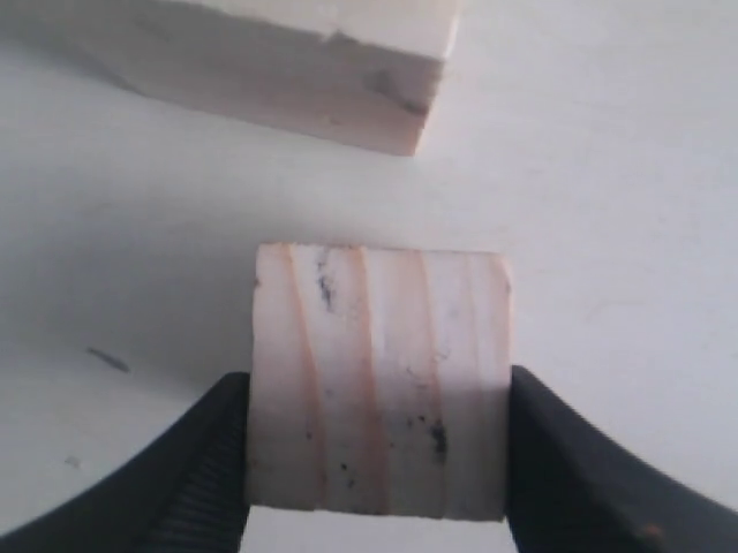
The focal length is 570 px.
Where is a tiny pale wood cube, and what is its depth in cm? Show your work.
Position in the image: (377, 415)
Edge pixels: (373, 513), (386, 250)
Size in the image = sqrt((386 - 373)**2 + (513 - 250)**2) = 263 px
Physical size ~ 4.6 cm
Depth = focal length * physical size / size in the image = 570 * 4.6 / 263 = 10.0 cm
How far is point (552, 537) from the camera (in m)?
0.084
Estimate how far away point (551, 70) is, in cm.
16.8
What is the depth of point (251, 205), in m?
0.169
